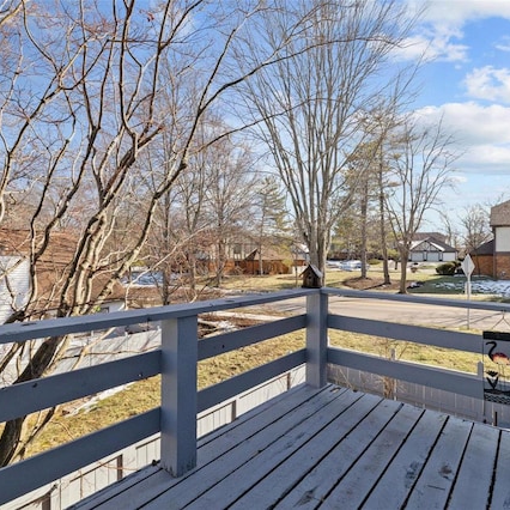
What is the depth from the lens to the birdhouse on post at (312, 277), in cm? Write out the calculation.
Edge pixels: (310, 263), (310, 288)
Physical size across the view ≈ 20.1 cm
Apparent size = 288 − 263 = 25 px
Focal length ≈ 390 px
Depth = focal length × physical size ÷ apparent size = 390 × 20.1 ÷ 25 = 313.6 cm
